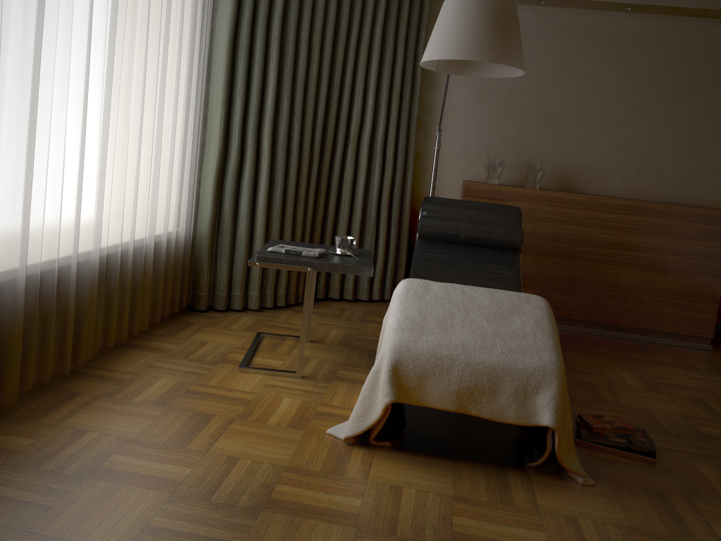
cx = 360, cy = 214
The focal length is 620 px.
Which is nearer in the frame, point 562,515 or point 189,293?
point 562,515

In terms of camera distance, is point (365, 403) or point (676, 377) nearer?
point (365, 403)

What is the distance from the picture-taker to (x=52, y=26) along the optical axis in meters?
2.10

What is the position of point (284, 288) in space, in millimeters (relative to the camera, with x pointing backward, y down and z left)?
(-3830, 455, 466)

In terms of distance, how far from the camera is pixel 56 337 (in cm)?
236

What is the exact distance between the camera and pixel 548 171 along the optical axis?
14.6ft

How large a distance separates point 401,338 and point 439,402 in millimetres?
247

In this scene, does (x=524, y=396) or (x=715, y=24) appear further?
(x=715, y=24)

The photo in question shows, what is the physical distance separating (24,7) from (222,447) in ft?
5.04

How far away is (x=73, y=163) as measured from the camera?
7.60 ft

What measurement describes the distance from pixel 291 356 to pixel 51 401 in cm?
109

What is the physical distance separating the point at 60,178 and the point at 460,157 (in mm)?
2925

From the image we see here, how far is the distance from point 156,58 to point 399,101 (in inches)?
73.9

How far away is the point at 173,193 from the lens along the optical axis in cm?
320

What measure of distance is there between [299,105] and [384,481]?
7.80ft

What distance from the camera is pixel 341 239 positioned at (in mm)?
2922

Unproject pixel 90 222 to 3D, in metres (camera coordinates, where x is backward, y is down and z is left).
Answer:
(-2.44, 0.03, 1.06)

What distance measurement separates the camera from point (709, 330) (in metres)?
3.95

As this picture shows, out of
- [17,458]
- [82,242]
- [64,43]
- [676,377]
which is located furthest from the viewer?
[676,377]

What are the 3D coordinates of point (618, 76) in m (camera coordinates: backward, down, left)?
(-4.32, -0.96, -1.79)

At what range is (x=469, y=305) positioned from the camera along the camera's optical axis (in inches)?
92.5

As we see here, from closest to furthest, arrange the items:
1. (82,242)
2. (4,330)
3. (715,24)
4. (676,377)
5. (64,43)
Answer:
(4,330) → (64,43) → (82,242) → (676,377) → (715,24)

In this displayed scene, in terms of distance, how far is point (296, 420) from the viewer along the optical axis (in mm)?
2290
